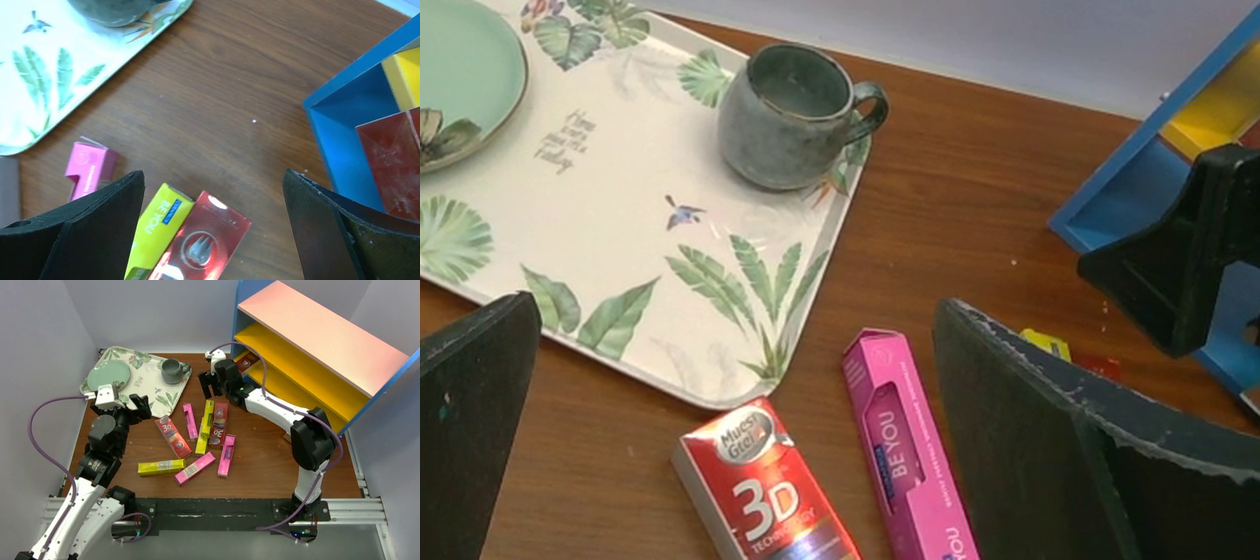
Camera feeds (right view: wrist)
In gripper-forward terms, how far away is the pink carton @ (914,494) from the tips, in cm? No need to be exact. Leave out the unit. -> 5
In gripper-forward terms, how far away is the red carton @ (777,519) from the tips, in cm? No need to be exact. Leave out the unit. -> 3
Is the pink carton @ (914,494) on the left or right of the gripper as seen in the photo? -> right
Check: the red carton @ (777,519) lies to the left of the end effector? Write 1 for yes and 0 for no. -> 0
